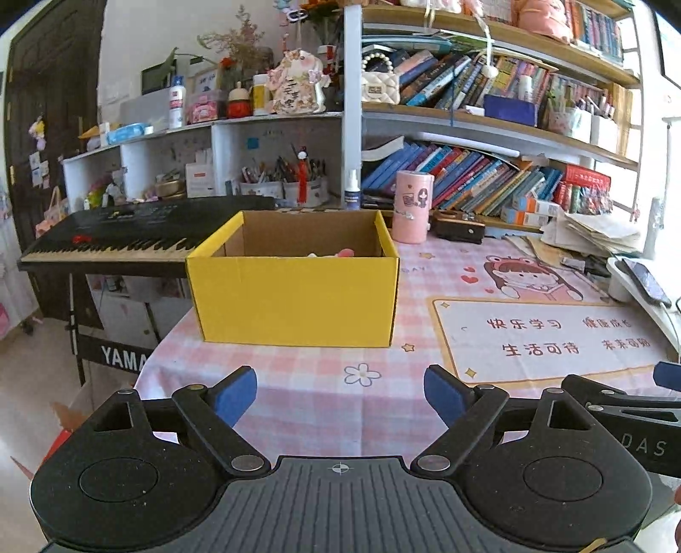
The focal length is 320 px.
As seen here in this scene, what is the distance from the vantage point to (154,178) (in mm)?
1057

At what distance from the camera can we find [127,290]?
108.8 centimetres

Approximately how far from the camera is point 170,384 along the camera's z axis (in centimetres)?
34.9

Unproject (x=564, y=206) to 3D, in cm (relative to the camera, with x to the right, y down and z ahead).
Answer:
(71.6, -28.0, 81.3)

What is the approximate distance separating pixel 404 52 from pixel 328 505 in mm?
903

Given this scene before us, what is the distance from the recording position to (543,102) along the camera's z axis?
68.2 centimetres

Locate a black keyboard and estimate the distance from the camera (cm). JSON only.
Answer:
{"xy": [128, 238], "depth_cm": 72.3}

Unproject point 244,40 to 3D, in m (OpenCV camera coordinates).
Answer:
(-0.307, -0.794, 0.723)

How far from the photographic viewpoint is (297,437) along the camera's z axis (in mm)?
358

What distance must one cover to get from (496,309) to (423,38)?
2.239 ft

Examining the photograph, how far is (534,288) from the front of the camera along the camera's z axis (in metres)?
0.54

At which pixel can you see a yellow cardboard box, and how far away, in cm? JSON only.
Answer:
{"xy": [294, 298], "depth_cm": 35.0}

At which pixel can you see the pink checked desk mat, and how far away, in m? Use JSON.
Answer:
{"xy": [332, 383], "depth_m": 0.332}

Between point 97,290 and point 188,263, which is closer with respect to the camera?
point 188,263

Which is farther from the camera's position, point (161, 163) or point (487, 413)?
point (161, 163)

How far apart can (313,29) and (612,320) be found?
1132mm

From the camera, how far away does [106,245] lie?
0.70 meters

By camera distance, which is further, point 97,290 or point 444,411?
point 97,290

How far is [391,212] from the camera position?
0.82 m

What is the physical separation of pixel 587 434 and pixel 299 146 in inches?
44.20
